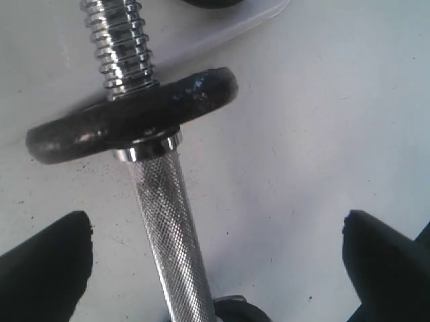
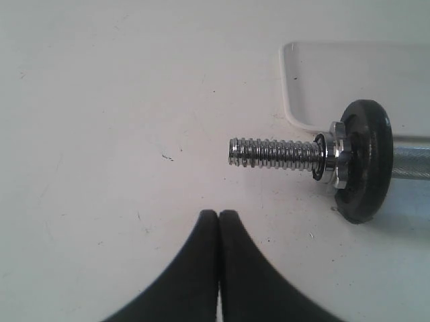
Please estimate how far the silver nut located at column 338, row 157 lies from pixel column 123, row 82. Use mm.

About 285mm.

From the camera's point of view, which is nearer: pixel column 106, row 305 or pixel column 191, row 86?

Pixel column 106, row 305.

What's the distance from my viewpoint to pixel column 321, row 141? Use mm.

About 241mm.

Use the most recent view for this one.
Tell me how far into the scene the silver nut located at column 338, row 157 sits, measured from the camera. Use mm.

About 227mm.

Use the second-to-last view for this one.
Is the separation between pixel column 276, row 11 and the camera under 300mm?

Yes.

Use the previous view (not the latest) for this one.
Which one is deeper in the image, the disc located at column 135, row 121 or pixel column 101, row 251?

Pixel column 101, row 251.

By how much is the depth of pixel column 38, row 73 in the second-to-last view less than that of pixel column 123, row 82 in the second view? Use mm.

241mm.

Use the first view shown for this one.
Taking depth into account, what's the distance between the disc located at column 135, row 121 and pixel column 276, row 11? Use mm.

About 177mm.

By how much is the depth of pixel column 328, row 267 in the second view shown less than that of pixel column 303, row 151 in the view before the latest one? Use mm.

49mm.

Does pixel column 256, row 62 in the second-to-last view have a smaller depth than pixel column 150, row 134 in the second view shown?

Yes.

